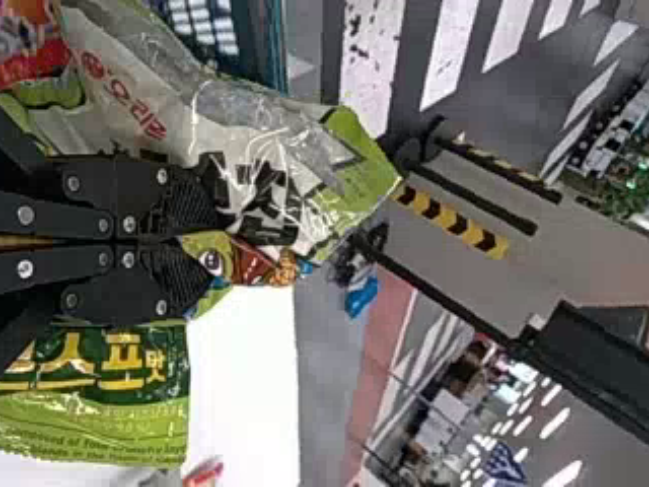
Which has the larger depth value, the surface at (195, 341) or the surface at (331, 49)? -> The surface at (331, 49)
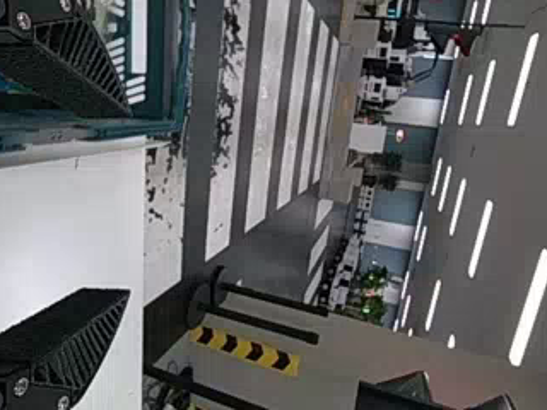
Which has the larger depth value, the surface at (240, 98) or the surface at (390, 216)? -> The surface at (390, 216)
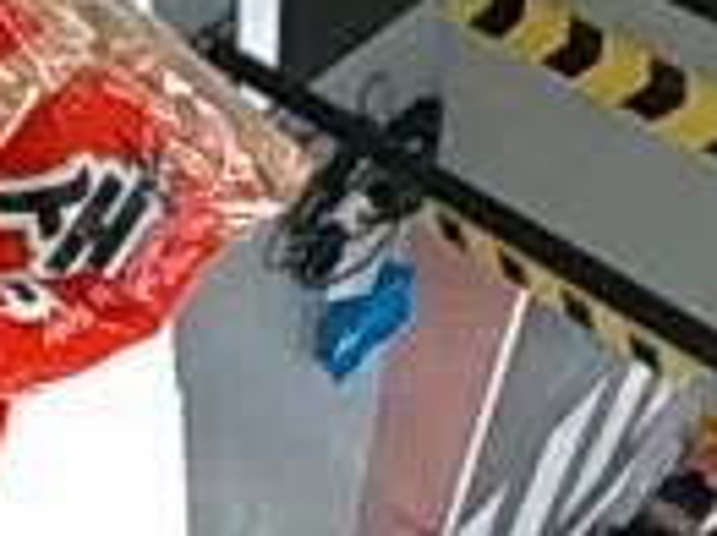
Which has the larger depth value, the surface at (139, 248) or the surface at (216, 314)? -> The surface at (216, 314)
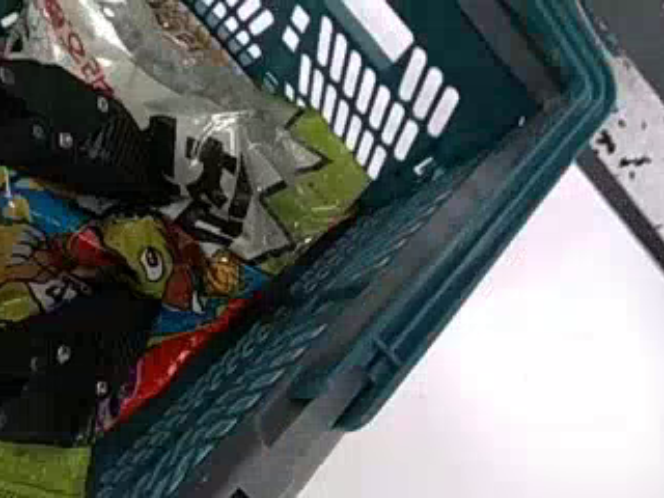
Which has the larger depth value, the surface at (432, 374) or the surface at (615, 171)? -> The surface at (615, 171)
